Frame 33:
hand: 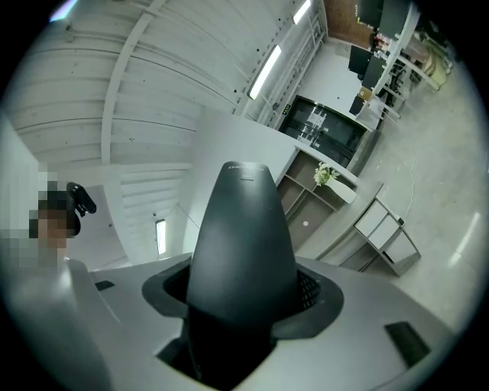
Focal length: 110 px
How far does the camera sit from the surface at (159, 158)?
1.48 metres
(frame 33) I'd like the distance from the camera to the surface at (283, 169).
1.07 metres
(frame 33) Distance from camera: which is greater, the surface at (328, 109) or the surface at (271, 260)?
The surface at (328, 109)
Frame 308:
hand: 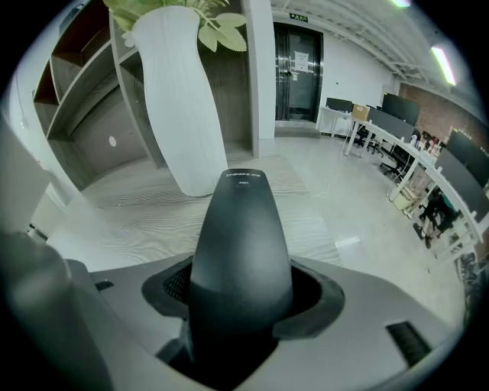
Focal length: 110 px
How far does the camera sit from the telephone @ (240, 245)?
0.08 metres
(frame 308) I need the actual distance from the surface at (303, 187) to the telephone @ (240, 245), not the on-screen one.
0.15 metres
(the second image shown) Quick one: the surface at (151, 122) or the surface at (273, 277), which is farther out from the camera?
The surface at (151, 122)
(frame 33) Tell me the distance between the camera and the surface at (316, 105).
2.52 metres
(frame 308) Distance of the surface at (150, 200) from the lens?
0.18 metres
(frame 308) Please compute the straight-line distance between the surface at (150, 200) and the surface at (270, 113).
0.37 metres
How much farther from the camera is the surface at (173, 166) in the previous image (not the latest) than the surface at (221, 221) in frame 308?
1.51 metres
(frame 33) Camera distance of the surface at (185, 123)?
1.48 metres
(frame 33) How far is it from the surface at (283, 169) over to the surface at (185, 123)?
1.57 metres
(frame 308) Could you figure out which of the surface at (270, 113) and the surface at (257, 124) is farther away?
The surface at (270, 113)
